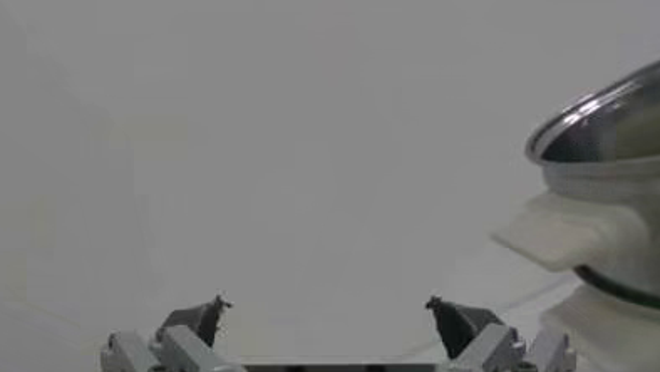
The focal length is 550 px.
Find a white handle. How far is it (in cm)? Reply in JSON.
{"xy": [568, 233], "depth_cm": 26.3}
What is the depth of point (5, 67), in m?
0.573
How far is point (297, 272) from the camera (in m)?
0.610
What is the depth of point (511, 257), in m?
0.614
